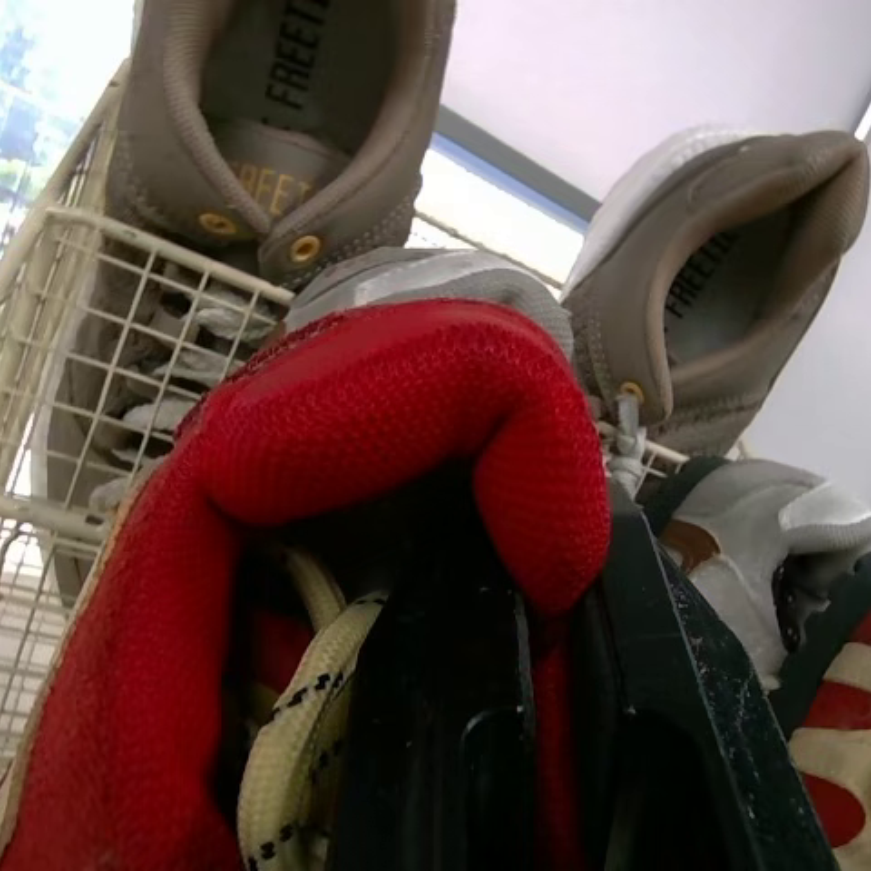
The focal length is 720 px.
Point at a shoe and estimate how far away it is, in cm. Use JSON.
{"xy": [701, 276], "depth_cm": 23.3}
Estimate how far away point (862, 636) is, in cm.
15.4
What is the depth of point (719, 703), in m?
0.059
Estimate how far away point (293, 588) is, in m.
0.076
